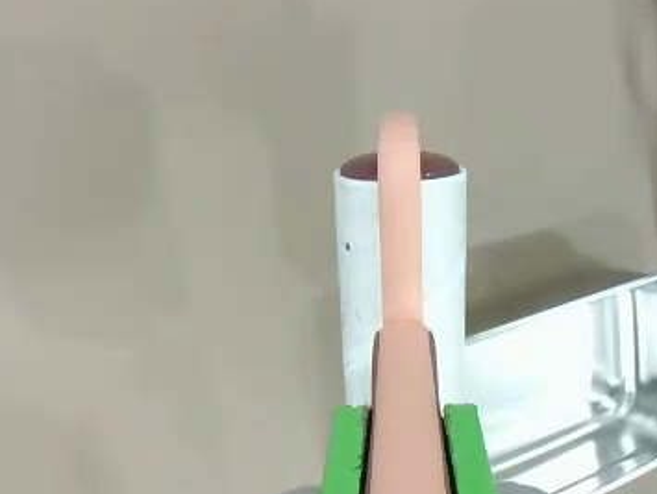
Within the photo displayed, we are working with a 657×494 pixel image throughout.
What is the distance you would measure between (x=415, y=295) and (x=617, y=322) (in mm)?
290

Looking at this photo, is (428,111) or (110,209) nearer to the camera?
(110,209)

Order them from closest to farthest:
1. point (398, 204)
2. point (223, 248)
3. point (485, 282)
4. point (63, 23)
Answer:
point (398, 204) → point (63, 23) → point (223, 248) → point (485, 282)

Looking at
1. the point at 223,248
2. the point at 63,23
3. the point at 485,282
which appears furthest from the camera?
the point at 485,282

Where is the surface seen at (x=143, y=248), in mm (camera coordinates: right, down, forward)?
(-90, 1, 319)

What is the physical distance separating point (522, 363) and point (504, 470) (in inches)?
2.77

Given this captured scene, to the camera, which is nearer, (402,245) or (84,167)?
(402,245)

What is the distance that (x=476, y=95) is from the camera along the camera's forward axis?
1.187 feet

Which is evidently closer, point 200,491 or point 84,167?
point 84,167

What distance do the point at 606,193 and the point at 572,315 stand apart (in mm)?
81

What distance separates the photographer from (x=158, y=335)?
32.8cm

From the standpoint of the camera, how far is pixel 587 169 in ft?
1.28

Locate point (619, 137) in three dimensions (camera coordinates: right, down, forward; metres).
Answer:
(0.183, -0.071, 0.396)

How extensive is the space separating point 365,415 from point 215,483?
0.766ft

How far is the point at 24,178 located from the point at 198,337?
0.12m

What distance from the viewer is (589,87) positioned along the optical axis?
384 mm

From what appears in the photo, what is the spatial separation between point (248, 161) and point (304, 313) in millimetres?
83

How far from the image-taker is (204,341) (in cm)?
33.5

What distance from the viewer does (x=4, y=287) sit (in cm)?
30.1

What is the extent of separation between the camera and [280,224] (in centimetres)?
33.9

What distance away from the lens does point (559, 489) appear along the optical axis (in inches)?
14.70

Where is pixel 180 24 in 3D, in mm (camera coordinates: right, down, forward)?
(-73, -107, 309)

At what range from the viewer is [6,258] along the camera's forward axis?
0.30 meters
